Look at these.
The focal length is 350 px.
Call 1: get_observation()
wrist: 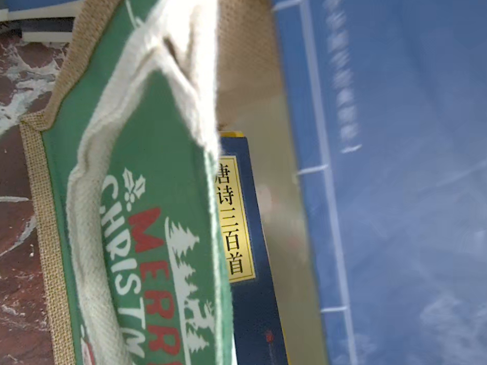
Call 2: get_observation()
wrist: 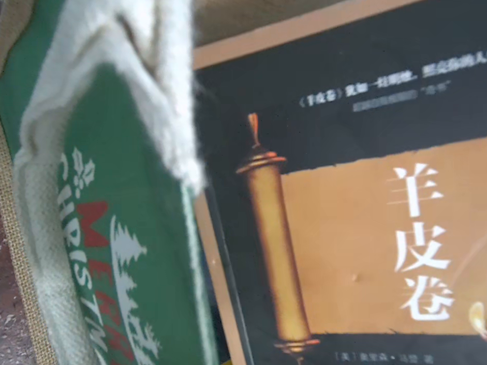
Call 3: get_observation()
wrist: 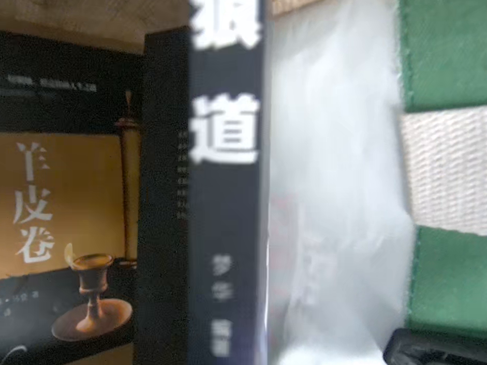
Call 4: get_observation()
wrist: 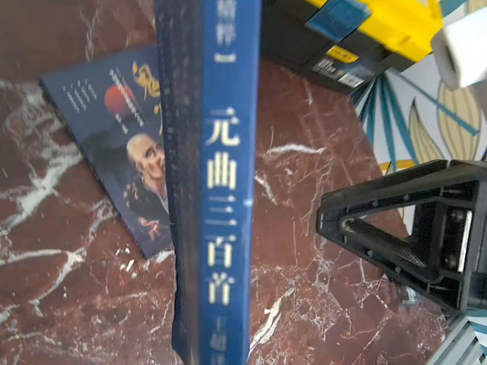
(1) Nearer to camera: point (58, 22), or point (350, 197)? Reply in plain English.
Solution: Point (350, 197) is the nearer one.
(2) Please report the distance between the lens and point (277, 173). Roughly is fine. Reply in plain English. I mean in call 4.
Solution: That's 20 inches.
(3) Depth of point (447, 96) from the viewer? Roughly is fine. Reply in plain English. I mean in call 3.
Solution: Close to 4 inches.
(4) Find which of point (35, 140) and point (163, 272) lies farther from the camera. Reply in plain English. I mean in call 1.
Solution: Point (35, 140) sits farther back.
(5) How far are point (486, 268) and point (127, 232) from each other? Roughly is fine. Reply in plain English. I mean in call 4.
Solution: Estimated: 12 inches.
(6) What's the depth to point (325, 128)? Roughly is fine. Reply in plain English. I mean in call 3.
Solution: Close to 5 inches.
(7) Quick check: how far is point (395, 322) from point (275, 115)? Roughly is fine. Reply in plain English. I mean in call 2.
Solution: Somewhere around 3 inches.
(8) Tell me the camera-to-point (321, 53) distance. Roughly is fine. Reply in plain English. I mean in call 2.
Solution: It's roughly 4 inches from the lens.
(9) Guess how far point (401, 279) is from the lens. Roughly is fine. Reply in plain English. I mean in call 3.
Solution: 5 inches or so.
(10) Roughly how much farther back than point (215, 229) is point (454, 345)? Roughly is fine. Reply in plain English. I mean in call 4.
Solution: That's about 22 inches.
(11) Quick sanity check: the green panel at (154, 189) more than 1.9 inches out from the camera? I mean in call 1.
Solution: yes
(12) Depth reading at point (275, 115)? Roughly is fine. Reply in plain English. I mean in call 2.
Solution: Somewhere near 5 inches.
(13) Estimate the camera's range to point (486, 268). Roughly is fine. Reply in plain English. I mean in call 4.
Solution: I'd estimate 7 inches.
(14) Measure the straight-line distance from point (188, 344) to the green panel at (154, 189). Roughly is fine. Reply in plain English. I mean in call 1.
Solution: I get 2 inches.
